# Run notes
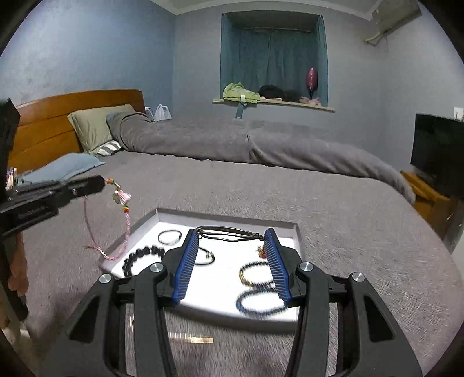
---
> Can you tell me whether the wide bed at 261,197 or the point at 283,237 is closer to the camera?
the point at 283,237
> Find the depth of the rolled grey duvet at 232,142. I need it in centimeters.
about 81.3 centimetres
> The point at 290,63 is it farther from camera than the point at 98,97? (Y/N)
Y
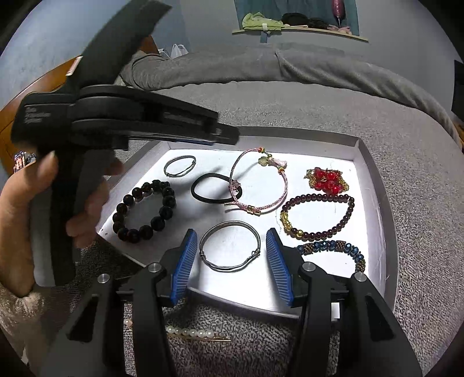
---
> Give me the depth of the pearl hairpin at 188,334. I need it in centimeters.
about 9.0 centimetres
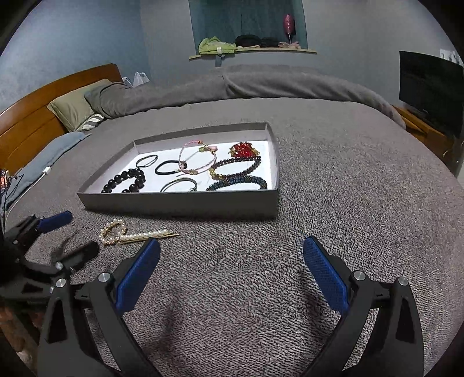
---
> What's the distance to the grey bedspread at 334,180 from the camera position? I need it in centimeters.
about 19.4 centimetres
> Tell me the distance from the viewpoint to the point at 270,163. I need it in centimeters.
about 24.8 centimetres
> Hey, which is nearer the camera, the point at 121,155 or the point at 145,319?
the point at 145,319
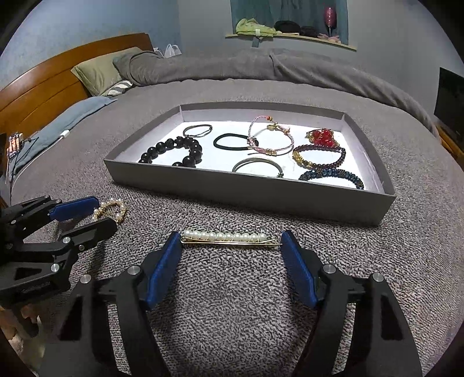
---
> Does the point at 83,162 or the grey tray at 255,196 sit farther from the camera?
the point at 83,162
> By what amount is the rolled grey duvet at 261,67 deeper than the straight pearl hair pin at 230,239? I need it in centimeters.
about 48.8 centimetres
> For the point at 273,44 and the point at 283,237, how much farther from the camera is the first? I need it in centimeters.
about 146.3 centimetres
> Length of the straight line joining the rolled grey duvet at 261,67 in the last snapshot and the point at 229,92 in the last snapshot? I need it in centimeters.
about 29.0 centimetres
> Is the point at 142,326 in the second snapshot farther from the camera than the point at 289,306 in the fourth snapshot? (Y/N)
N
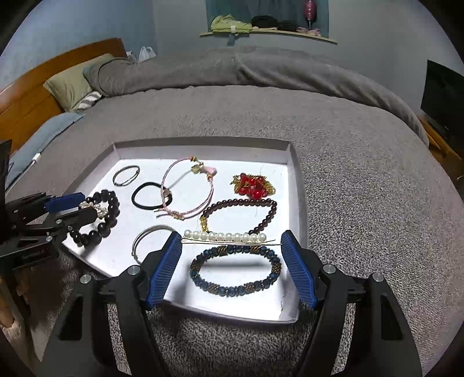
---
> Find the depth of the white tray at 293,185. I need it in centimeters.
about 17.9 centimetres
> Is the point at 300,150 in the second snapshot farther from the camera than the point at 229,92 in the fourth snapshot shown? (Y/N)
N
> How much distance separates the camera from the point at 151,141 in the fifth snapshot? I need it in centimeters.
about 24.5 centimetres
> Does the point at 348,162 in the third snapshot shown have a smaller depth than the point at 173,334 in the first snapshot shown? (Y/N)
N
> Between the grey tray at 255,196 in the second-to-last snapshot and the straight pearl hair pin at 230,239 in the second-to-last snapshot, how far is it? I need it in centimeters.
about 3.6 centimetres
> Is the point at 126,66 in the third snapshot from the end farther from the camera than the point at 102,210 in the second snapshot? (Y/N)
Y
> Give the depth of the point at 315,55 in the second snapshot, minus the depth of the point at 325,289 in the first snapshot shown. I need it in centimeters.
41.1 centimetres
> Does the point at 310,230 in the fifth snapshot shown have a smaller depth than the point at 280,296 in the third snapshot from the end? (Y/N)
N
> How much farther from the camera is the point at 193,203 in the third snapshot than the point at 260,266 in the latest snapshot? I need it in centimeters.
3.6 centimetres
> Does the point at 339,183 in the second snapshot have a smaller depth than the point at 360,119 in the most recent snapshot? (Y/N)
Y
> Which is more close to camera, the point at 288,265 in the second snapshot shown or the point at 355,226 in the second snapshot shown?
the point at 288,265 in the second snapshot shown
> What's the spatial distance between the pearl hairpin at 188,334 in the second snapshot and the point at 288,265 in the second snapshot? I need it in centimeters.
about 8.4 centimetres
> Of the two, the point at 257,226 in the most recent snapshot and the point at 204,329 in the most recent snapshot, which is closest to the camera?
the point at 204,329 in the most recent snapshot
